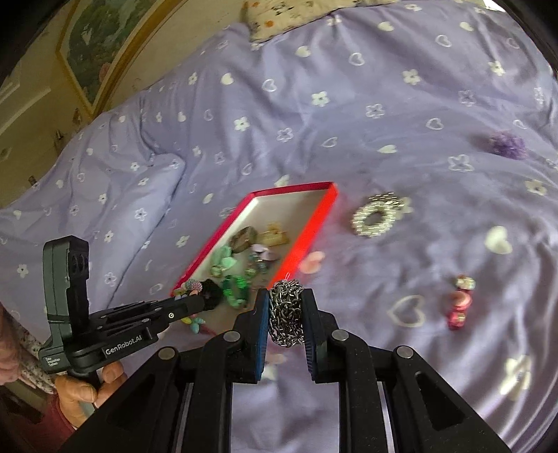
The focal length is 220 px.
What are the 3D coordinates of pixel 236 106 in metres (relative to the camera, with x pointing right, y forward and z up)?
(-0.126, 0.558, 0.355)

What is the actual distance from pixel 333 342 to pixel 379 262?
0.592ft

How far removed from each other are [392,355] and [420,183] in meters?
0.285

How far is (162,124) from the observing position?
0.706 meters

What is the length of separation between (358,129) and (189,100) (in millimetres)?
545

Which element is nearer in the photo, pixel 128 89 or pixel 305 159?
pixel 305 159

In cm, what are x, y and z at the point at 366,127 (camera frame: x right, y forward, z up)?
(19.5, 42.4, 22.5)

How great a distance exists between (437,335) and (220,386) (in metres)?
0.182

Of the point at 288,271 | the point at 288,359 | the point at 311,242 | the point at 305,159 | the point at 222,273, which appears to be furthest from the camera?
the point at 305,159

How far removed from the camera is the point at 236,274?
0.337 meters

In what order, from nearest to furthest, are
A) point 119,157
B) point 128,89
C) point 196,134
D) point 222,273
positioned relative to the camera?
point 222,273, point 196,134, point 119,157, point 128,89

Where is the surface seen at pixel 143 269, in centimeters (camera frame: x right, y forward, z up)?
(-38.9, 52.4, -11.7)

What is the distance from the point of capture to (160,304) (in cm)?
18.0

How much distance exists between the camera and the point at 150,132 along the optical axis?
0.754 meters

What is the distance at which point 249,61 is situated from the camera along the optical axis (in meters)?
0.469

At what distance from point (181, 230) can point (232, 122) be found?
35.0 cm

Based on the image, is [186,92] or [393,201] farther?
[186,92]

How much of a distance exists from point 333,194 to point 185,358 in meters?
0.323

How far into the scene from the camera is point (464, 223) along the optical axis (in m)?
0.187

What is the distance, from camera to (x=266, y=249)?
0.328m

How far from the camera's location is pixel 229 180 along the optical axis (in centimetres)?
61.2

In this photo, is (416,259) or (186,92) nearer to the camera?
(416,259)

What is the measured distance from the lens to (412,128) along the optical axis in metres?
0.355
